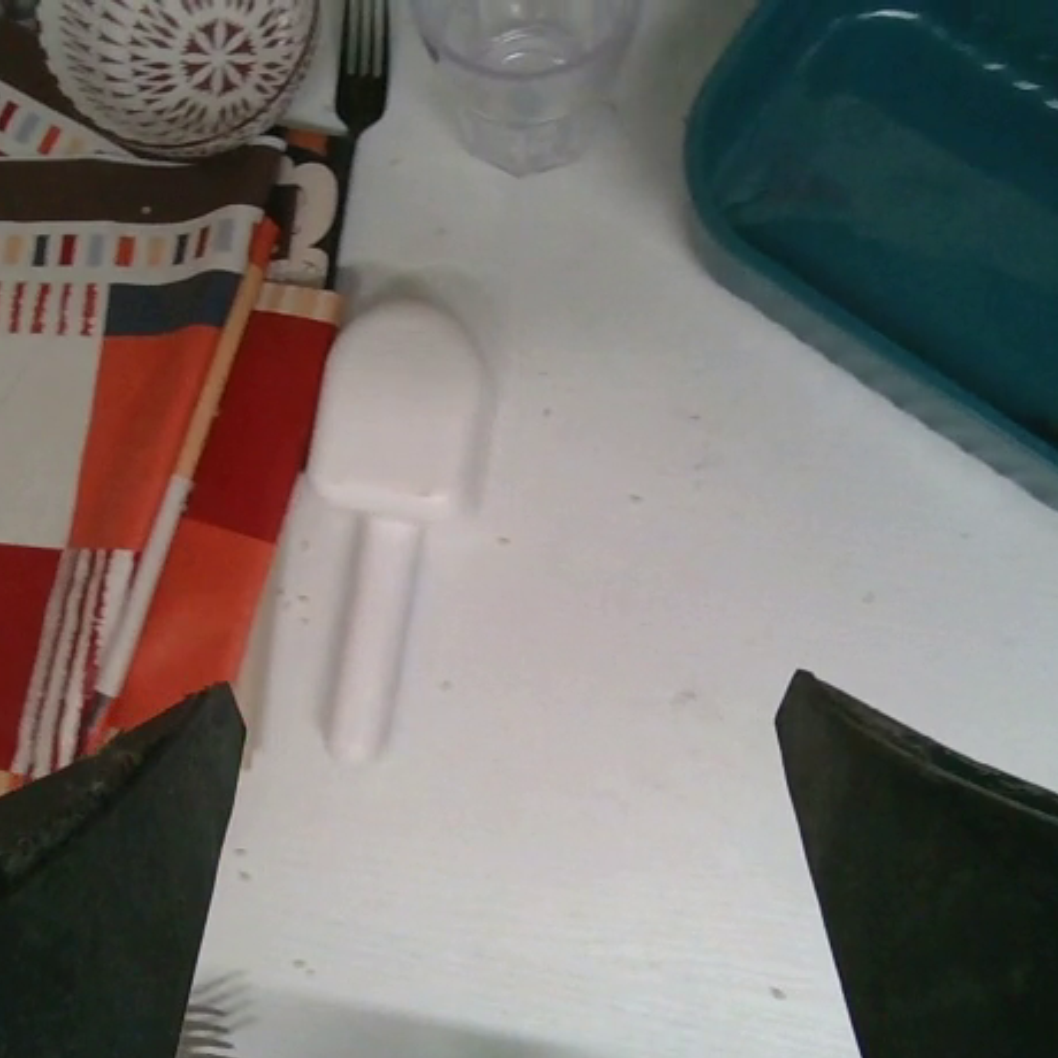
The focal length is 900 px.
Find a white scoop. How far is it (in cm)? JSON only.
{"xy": [403, 408], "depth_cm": 34.5}
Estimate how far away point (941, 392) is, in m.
0.305
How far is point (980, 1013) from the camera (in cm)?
8.5
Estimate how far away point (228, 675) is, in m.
0.361
